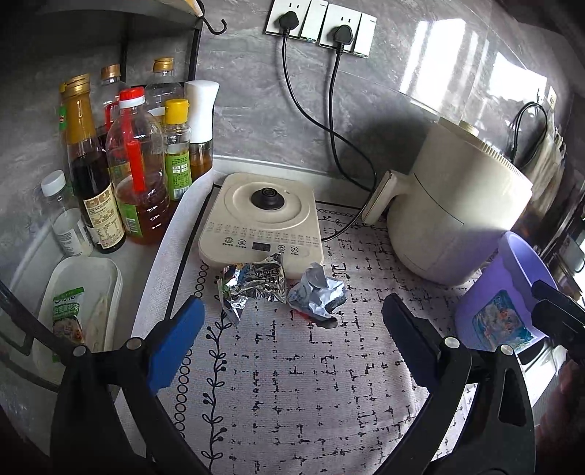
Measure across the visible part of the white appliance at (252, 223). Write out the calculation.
Physical size ≈ 16.9 cm
Opposite edges: (208, 216), (320, 234)
Size in pixels = sqrt((320 - 208)^2 + (234 - 216)^2) = 113 px
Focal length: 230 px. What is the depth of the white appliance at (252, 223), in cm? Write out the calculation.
Distance = focal length * physical size / size in pixels = 230 * 16.9 / 113 = 34.4 cm
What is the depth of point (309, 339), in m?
0.24
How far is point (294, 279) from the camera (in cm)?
27.9
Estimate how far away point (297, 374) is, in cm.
20.7
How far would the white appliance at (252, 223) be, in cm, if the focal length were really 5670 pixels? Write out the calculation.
Distance = focal length * physical size / size in pixels = 5670 * 16.9 / 113 = 848.0 cm
